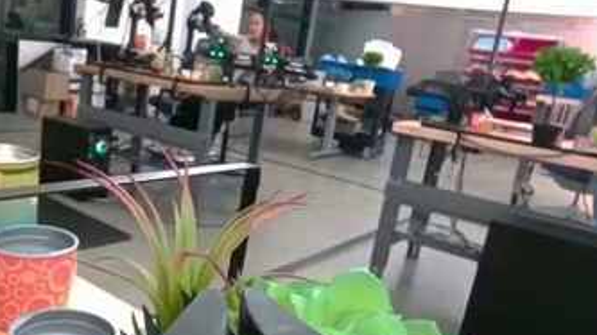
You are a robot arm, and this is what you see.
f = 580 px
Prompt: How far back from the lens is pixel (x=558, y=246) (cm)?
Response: 241.6 cm from the camera.

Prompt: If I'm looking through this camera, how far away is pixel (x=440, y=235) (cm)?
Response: Roughly 338.5 cm from the viewpoint.

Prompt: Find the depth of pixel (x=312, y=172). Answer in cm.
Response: The depth is 520.5 cm.

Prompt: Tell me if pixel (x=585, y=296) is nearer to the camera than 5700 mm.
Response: yep

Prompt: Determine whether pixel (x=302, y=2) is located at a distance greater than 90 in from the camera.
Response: yep

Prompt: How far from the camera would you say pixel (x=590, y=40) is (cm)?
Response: Pixel (x=590, y=40) sits about 410.1 cm away.

